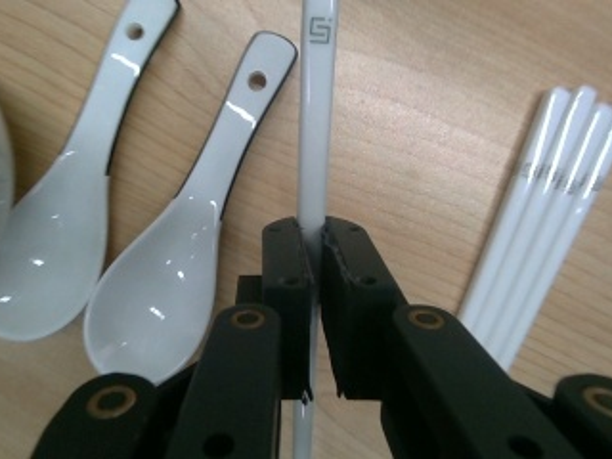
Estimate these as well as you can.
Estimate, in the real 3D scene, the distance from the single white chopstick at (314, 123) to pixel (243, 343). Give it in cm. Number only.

4.9

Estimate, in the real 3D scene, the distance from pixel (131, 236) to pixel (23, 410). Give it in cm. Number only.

8.9

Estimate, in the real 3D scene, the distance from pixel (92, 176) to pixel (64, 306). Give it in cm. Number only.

4.9

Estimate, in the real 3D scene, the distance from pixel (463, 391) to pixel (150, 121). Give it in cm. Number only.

14.0

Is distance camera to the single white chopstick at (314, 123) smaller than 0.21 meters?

Yep.

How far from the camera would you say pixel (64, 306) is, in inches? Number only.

5.7

